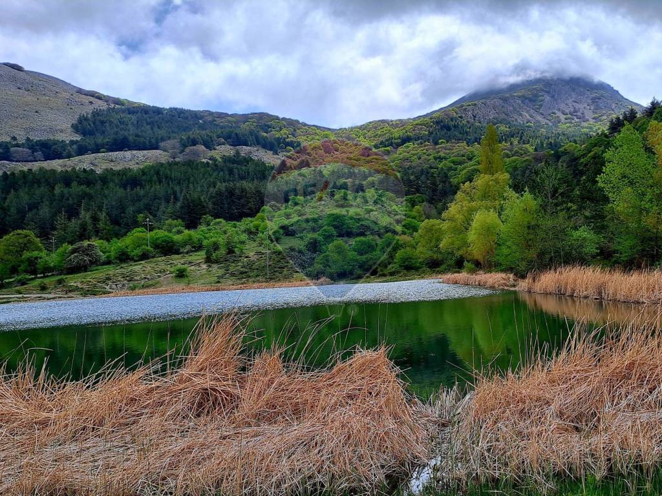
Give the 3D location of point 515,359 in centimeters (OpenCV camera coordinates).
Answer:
(423, 256, 1041)

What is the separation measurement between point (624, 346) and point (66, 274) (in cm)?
8122

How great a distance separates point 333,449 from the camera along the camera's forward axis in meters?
4.46

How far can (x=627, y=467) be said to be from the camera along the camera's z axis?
4.12 metres

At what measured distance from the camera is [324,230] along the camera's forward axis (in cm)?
1068

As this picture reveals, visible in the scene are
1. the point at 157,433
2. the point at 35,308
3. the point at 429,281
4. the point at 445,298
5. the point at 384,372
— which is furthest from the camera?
the point at 429,281

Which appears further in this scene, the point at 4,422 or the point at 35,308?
the point at 35,308

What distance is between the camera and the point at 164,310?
29609mm

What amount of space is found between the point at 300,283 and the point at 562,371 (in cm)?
4587

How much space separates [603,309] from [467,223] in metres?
32.4

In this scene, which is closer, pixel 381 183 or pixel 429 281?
pixel 381 183

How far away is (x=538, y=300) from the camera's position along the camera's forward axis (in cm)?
2338

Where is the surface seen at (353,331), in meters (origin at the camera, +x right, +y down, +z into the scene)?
(0.81, 3.03, 16.41)

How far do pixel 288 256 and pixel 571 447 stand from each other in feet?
27.0

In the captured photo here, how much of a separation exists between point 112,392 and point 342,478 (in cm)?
312

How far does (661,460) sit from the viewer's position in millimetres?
4031

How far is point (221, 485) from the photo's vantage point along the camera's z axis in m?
4.04

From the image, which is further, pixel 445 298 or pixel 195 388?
pixel 445 298

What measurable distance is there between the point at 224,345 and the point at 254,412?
1.03 m

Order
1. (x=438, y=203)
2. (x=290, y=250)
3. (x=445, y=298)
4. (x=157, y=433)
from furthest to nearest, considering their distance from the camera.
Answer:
(x=438, y=203) > (x=445, y=298) > (x=290, y=250) > (x=157, y=433)

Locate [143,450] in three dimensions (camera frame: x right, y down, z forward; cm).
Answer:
(-184, 199, 445)

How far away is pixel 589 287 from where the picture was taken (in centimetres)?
2245

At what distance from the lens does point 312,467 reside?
4246mm
